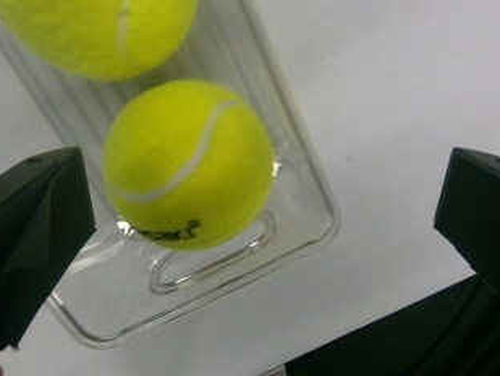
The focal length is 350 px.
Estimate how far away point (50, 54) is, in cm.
10.7
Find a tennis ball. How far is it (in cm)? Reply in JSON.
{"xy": [188, 149], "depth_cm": 11.5}
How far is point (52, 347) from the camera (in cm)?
20.4
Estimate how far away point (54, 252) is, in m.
0.074
